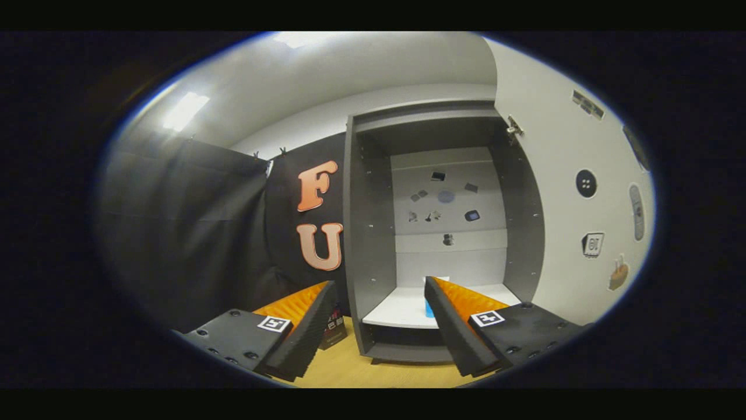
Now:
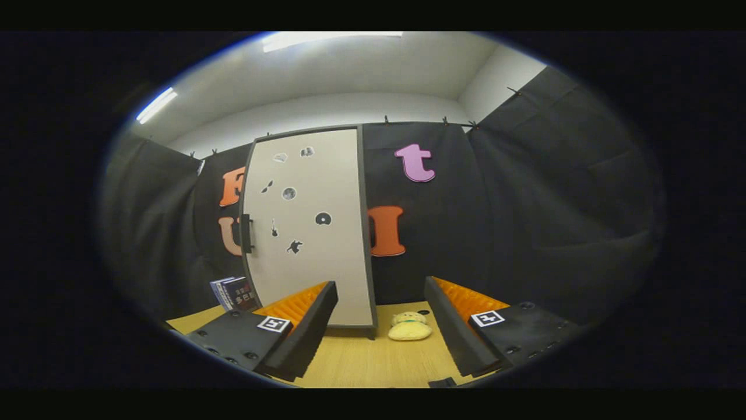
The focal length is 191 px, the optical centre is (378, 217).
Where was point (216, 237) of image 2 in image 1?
[293, 247]
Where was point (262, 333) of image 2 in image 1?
on the gripper
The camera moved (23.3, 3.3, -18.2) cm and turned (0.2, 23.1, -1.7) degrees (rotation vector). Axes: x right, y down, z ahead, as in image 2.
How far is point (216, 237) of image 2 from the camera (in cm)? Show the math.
In image 1: (293, 247)
Lens distortion: too large to triangulate
Depth by eye ≈ 88.8 cm
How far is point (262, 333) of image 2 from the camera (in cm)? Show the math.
In image 1: it moves with the camera, so can't triangulate
Depth by eye ≈ 5.9 cm
